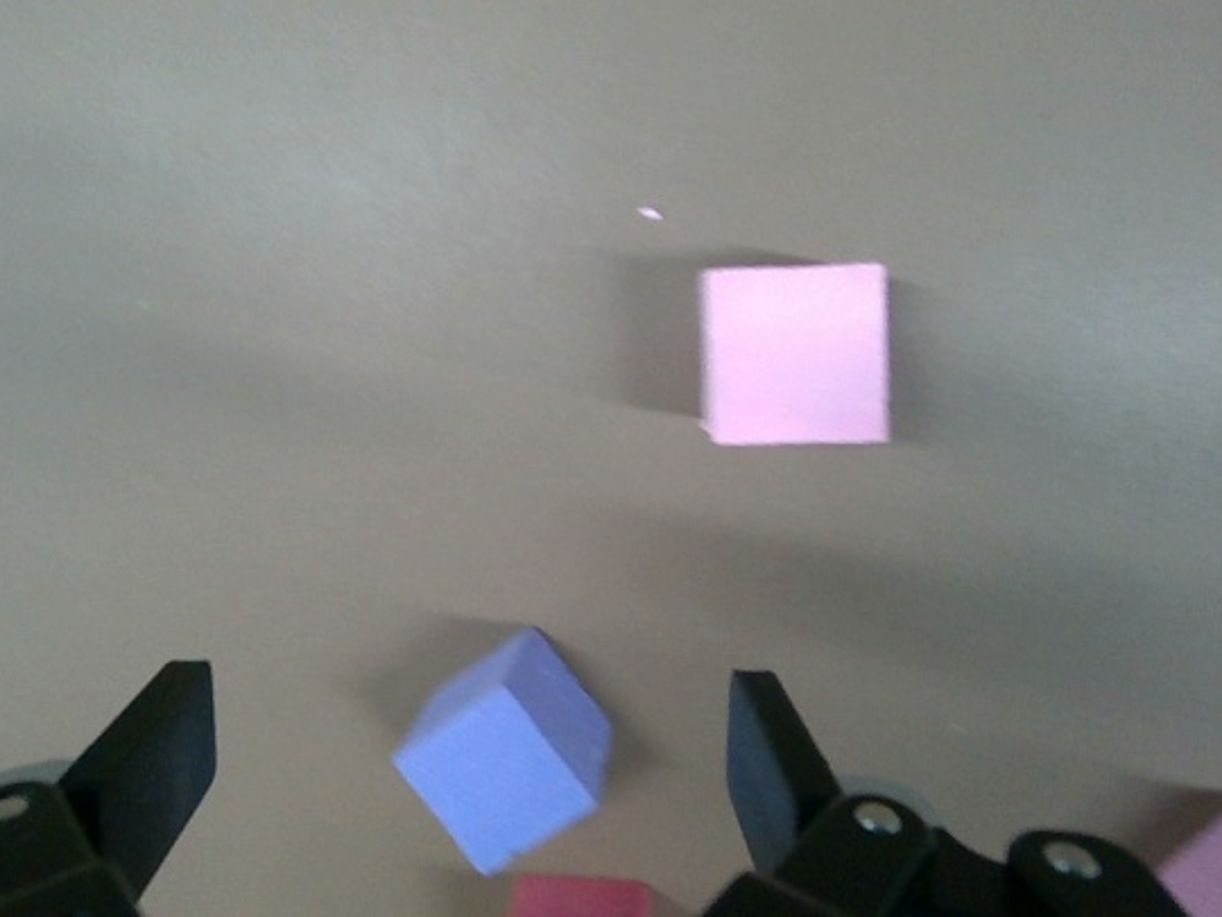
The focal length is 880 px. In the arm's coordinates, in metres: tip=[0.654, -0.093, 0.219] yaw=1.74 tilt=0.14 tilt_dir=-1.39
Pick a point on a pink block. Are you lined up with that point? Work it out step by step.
Pink block: at (795, 338)
Spot straight below the gripper: (578, 479)
Error right in the picture ~ 0.082 m
Error up in the picture ~ 0.063 m
Picture right, in the arm's axes = (cos(yaw), sin(yaw)) = (cos(1.74), sin(1.74)) = (-0.168, 0.986)
Picture up, in the arm's axes = (-sin(yaw), cos(yaw)) = (-0.986, -0.168)
Move = error right * picture right + error up * picture up = 0.082 * (-0.168, 0.986) + 0.063 * (-0.986, -0.168) = (-0.076, 0.070) m
New position = tip + move = (0.654, -0.093) + (-0.076, 0.070) = (0.578, -0.023) m
Length of the move = sqrt((-0.076)**2 + 0.070**2) = 0.103 m
Lined up (within 0.02 m)? 0.103 >= 0.02, so no
